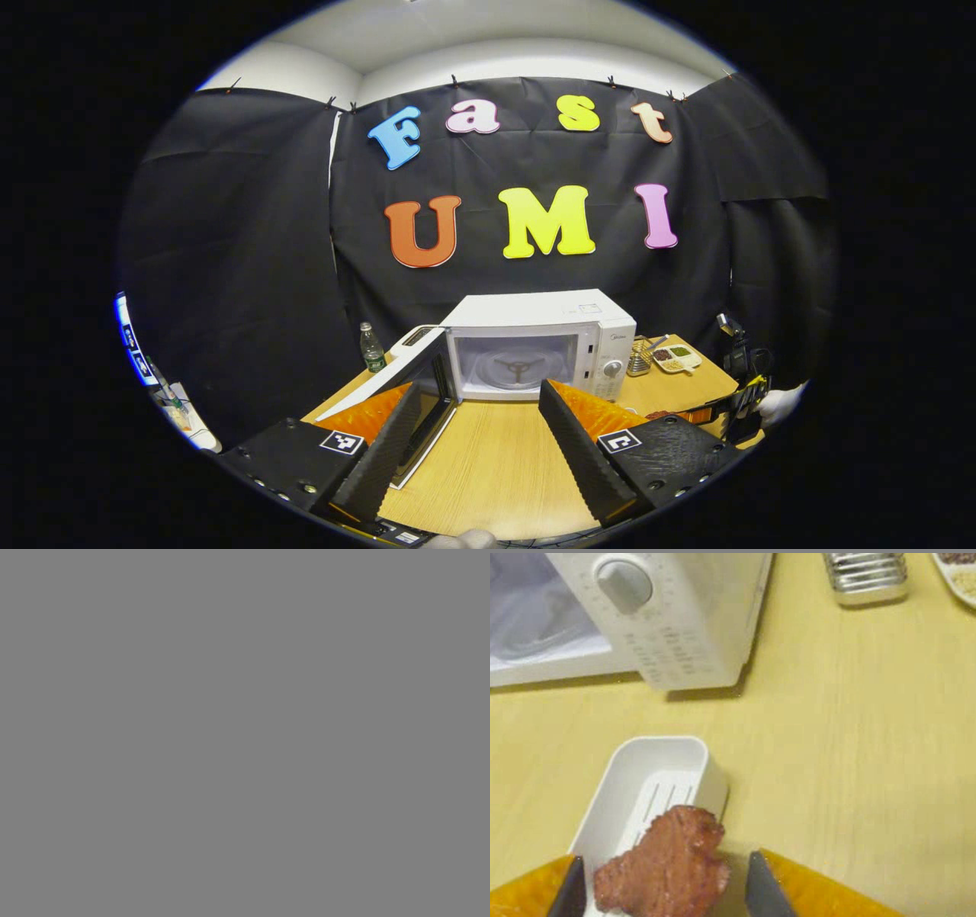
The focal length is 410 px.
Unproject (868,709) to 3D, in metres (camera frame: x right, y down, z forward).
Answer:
(0.099, -0.019, 0.279)

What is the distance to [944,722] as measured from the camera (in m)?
0.248

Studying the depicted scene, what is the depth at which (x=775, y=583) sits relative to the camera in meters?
0.429

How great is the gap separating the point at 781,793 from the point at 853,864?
0.073 metres

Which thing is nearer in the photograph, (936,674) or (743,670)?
(936,674)

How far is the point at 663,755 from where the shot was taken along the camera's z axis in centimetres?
26.7

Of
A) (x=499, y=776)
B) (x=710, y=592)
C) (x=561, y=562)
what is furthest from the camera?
(x=499, y=776)

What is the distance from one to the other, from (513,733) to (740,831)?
0.301 meters

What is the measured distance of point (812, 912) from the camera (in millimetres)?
107

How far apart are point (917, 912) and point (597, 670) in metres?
0.356

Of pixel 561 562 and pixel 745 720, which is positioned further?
pixel 745 720

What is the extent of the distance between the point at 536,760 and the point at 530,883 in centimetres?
27.5

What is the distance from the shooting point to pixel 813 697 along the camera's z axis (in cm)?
30.3

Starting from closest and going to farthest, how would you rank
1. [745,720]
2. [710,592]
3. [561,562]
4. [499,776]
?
1. [561,562]
2. [710,592]
3. [745,720]
4. [499,776]

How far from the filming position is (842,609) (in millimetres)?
365

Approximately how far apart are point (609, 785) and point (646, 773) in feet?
0.110

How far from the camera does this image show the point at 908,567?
0.374m

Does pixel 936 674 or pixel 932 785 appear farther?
pixel 936 674

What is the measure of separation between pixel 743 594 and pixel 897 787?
0.209m

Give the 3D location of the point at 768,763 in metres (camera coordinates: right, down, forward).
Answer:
(0.025, 0.022, 0.277)

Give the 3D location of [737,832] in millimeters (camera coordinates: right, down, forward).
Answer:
(5, 70, 248)

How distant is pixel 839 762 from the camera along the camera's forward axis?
0.259 meters

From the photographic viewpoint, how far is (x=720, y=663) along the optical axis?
29.0cm
